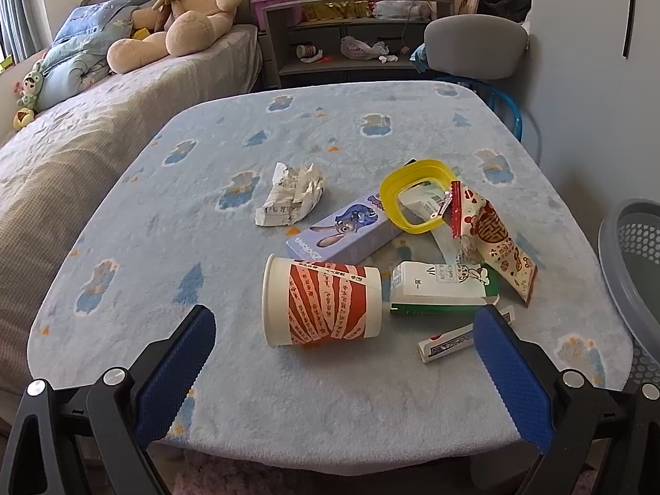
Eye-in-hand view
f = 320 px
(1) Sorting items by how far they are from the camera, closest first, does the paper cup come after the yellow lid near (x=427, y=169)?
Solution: No.
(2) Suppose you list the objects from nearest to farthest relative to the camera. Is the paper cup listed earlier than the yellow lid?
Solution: Yes.
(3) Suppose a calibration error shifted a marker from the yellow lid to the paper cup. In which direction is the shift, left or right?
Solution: Left.
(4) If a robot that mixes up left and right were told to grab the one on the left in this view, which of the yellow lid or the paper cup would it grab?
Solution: The yellow lid.
